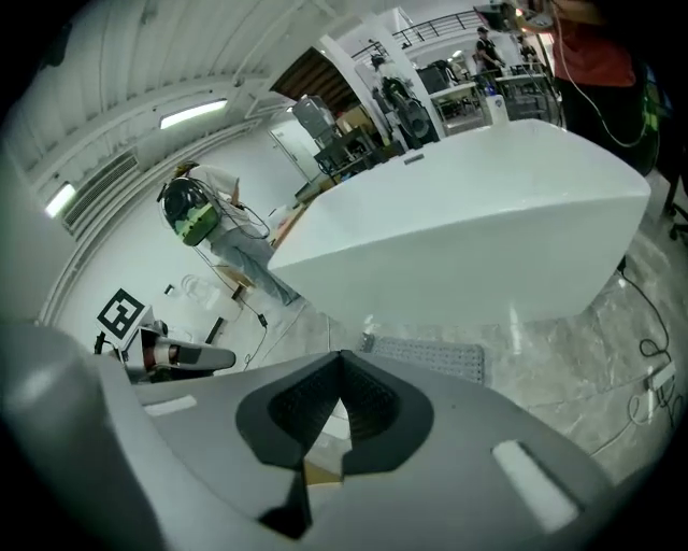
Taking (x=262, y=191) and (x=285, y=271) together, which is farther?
(x=262, y=191)

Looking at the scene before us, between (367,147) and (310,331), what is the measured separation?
11.356 feet

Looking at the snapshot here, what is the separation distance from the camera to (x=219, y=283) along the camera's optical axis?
2.604 meters

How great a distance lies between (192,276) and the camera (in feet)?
6.583

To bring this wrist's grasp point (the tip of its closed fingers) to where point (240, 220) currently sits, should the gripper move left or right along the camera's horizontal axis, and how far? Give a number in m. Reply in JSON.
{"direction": "left", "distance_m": 0.788}

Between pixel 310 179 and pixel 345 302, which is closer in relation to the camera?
pixel 345 302

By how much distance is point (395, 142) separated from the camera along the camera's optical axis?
2.471 meters

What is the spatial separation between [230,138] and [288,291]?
4006 mm

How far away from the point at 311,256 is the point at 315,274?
0.355 feet

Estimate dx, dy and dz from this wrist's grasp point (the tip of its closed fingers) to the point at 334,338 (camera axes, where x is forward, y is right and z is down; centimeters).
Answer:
(88.2, -4.3, 38.9)

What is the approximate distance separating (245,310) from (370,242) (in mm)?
2334

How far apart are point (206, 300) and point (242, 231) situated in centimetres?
170.9

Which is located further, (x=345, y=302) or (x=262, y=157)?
(x=262, y=157)

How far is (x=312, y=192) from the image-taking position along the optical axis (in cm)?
376.4

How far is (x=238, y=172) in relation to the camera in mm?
2951

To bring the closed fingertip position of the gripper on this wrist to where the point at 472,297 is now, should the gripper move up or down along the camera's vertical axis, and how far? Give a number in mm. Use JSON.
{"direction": "down", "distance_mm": 43}

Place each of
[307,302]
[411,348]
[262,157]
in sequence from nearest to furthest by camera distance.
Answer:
[411,348], [307,302], [262,157]

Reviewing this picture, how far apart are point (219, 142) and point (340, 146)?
2690 millimetres

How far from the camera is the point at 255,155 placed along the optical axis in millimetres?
3289

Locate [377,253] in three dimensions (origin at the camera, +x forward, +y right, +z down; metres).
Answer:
(0.448, 0.099, -0.045)

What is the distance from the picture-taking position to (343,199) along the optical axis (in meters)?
0.838

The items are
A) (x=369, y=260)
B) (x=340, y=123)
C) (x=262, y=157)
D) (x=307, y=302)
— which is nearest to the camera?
(x=369, y=260)

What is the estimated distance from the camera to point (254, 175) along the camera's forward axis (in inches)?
129.58

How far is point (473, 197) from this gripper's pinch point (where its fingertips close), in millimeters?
484

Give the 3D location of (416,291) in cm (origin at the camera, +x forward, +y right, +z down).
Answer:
(53.3, 25.7, 7.6)

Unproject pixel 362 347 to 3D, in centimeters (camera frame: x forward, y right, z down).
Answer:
(80.2, 10.6, 40.9)

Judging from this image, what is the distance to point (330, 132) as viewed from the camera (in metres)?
2.641
